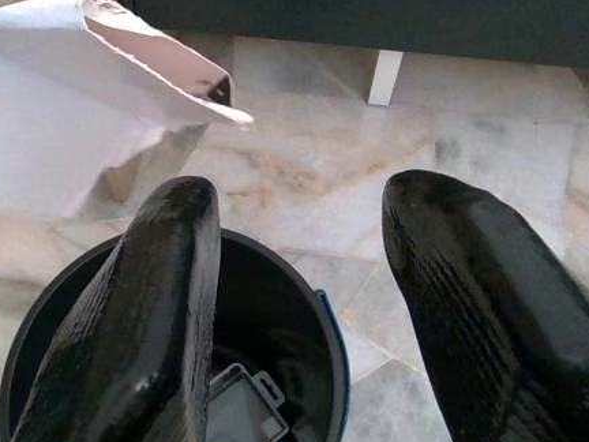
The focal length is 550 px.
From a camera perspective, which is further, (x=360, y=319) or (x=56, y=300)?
(x=360, y=319)

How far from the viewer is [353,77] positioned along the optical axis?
1.007 meters

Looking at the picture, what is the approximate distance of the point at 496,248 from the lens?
0.224 ft

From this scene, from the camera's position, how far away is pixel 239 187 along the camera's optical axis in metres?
0.895

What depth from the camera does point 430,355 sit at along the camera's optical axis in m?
0.087

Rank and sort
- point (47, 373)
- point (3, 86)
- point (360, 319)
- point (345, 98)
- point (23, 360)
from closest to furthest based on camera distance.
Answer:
point (47, 373)
point (3, 86)
point (23, 360)
point (360, 319)
point (345, 98)

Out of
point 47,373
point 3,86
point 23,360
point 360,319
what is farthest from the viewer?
point 360,319

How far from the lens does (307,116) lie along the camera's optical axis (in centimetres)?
96.2

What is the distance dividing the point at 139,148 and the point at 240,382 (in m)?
0.579

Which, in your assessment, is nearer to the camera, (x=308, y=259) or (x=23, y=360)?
(x=23, y=360)

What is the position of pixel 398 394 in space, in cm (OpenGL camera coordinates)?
(13.5, -22.7, -75.0)

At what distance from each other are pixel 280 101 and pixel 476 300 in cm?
93.6

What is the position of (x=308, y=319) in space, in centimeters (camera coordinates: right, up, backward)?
(1.3, -9.2, -52.5)

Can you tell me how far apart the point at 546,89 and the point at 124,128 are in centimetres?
98.5

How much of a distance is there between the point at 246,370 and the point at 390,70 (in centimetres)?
52.4

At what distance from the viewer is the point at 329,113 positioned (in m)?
0.967

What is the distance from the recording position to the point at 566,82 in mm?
1013

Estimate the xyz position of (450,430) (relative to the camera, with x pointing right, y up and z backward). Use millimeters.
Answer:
(22, -29, -81)

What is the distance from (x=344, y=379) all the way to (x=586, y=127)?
0.729 meters

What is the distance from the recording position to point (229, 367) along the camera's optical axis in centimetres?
71.7

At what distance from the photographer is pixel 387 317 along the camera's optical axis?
80.2 centimetres

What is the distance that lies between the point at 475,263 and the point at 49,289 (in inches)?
19.52
